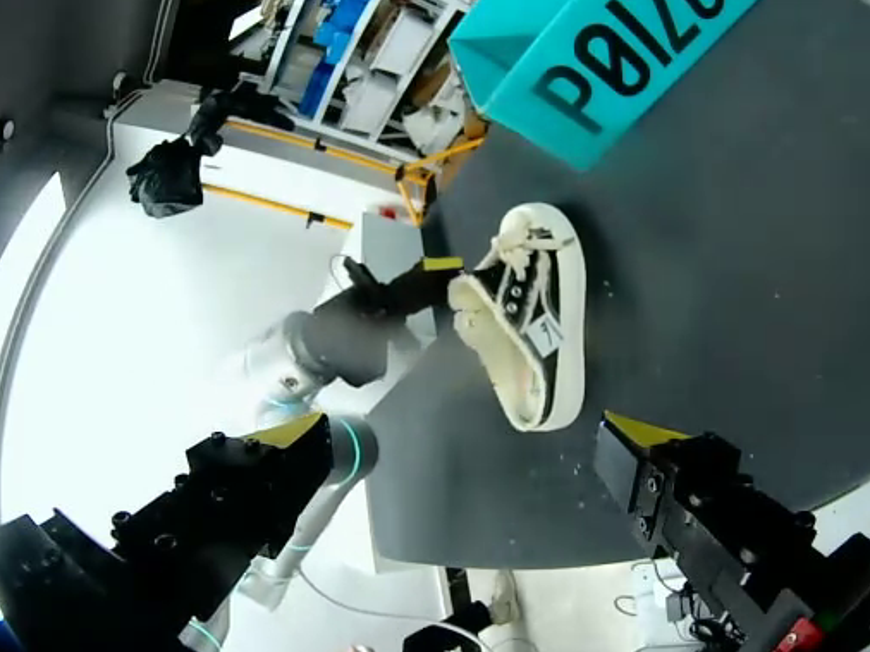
Input: What's the sneaker @ <520, 307>'s width? Reply in plain English.
Output: Maybe 136 mm.
Input: How far away does the teal shoebox sit from the point where this was shot? Reply in plain English.
Output: Its depth is about 266 mm.
Input: Let me know the depth of the sneaker @ <520, 307>. Reply in plain English.
Output: Depth: 347 mm.
Input: How long do you think the sneaker @ <520, 307> is? Reply in plain English.
Output: 243 mm end to end.
